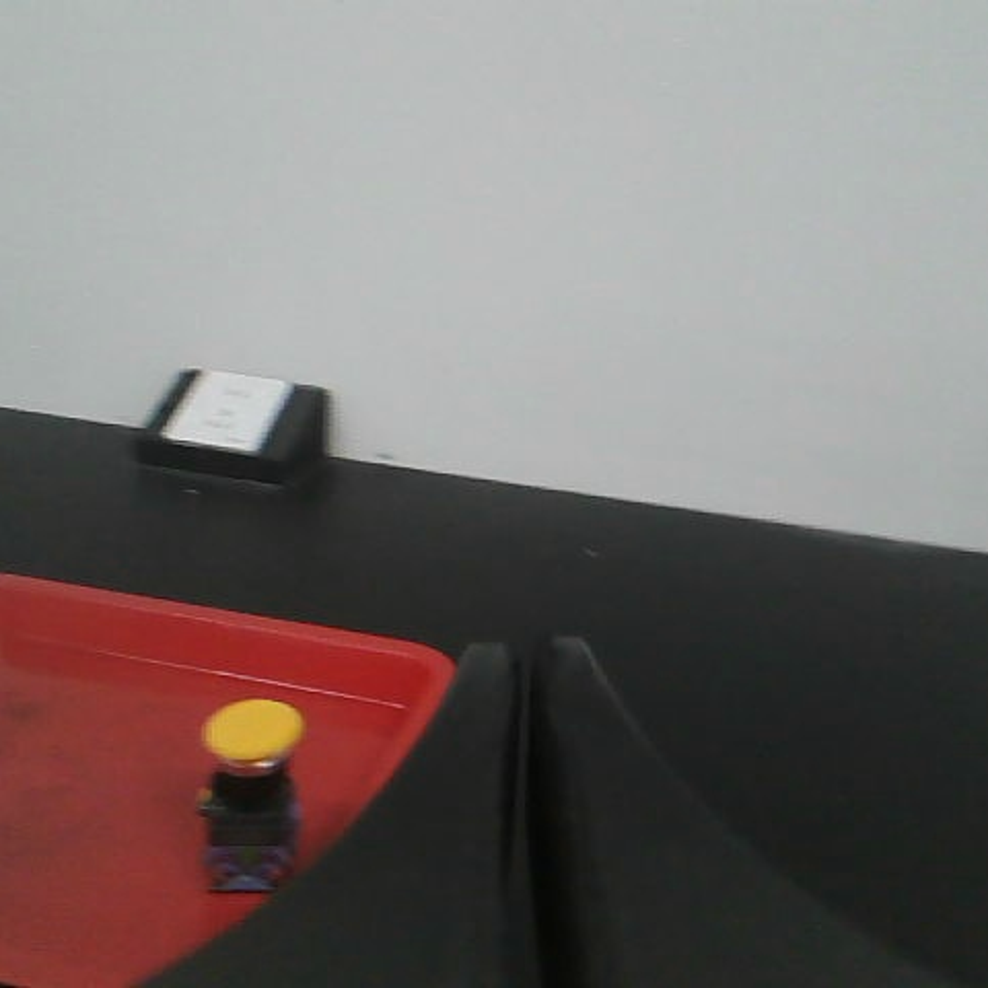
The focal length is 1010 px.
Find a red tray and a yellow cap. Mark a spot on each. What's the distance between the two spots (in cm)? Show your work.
Red tray: at (38, 832), depth ≈ 46.5 cm
Yellow cap: at (248, 729), depth ≈ 42.5 cm
Offset in the image plane ≈ 12.0 cm
Depth offset = 46.5 - 42.5 = 4.0 cm
Straight-line distance = √(offset in the image plane² + depth offset²) = √(12.0² + 4.0²) = 12.6 cm
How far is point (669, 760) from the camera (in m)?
0.56
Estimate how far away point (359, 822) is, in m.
0.08
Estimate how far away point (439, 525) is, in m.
0.83
